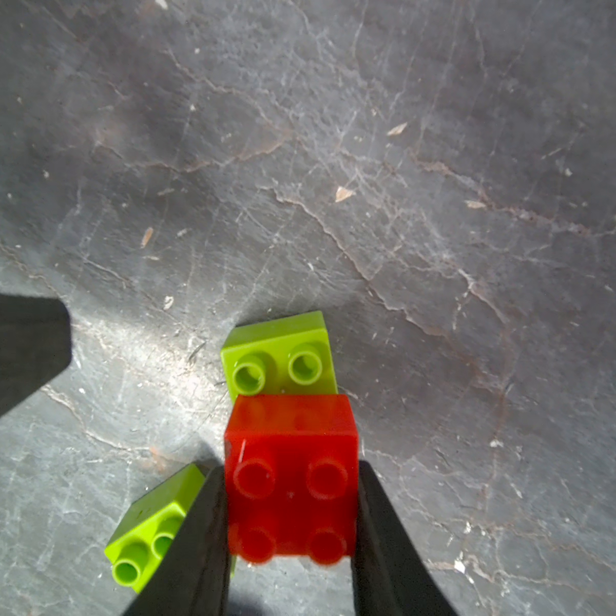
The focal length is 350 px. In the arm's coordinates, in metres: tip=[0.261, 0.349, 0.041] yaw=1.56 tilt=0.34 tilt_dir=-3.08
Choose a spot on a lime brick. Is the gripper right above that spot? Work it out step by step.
Lime brick: pixel (280, 352)
Spot straight below the gripper: (290, 497)
Gap right in the image ≈ -0.003 m
Gap up in the image ≈ 0.036 m
Image right, in the arm's axes = (cos(yaw), sin(yaw)) = (cos(1.56), sin(1.56)) = (0.011, 1.000)
Image up, in the arm's axes = (-sin(yaw), cos(yaw)) = (-1.000, 0.011)
Move = gap right * image right + gap up * image up = -0.003 * (0.011, 1.000) + 0.036 * (-1.000, 0.011) = (-0.036, -0.003) m
Target = tip + move = (0.261, 0.349) + (-0.036, -0.003) = (0.225, 0.346) m
Length of the move = sqrt((-0.036)^2 + (-0.003)^2) = 0.036 m
Lined up (within 0.02 m)? 0.036 >= 0.02, so no
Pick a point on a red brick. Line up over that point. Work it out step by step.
Red brick: pixel (290, 432)
Spot straight below the gripper: (290, 497)
Gap right in the image ≈ 0.001 m
Gap up in the image ≈ 0.023 m
Image right, in the arm's axes = (cos(yaw), sin(yaw)) = (cos(1.56), sin(1.56)) = (0.011, 1.000)
Image up, in the arm's axes = (-sin(yaw), cos(yaw)) = (-1.000, 0.011)
Move = gap right * image right + gap up * image up = 0.001 * (0.011, 1.000) + 0.023 * (-1.000, 0.011) = (-0.023, 0.001) m
Target = tip + move = (0.261, 0.349) + (-0.023, 0.001) = (0.238, 0.350) m
Length of the move = sqrt((-0.023)^2 + 0.001^2) = 0.023 m
Lined up before the move (within 0.02 m)? 0.023 >= 0.02, so no
